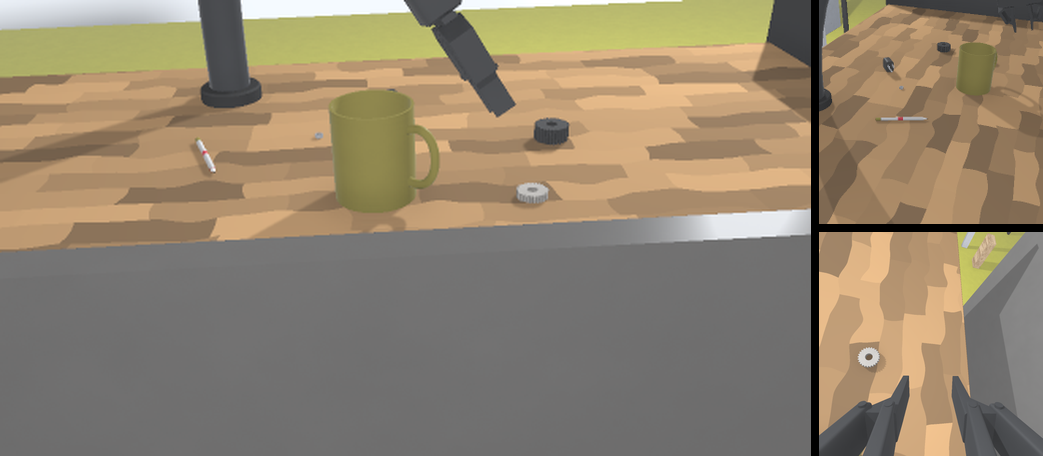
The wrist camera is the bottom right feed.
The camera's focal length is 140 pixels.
From the viewpoint of this photo, the gear @ (866, 353) is 9 inches away.
The estimated depth of the surface at (821, 285) from the camera is 10 inches.
Between the surface at (927, 274) and the surface at (1034, 314), the one that comes first in depth is the surface at (927, 274).
The range from the camera to the surface at (841, 250) is 12 inches.
